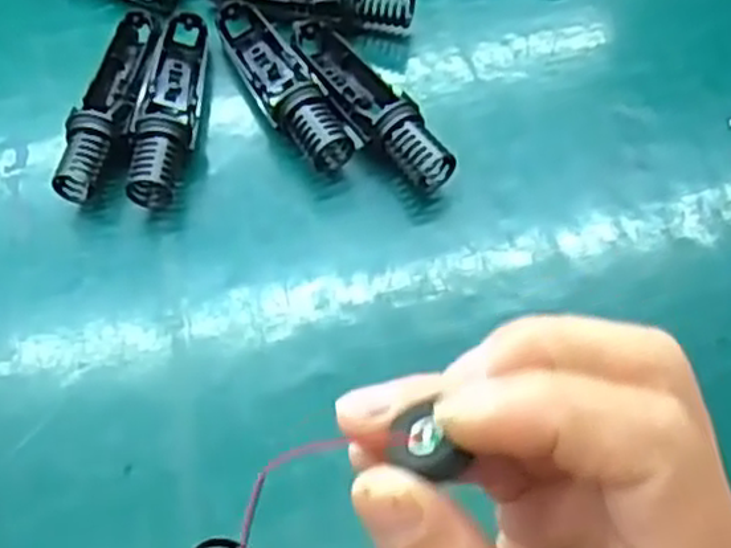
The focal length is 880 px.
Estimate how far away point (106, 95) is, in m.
0.450
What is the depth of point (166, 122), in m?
0.447
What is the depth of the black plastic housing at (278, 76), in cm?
46.5
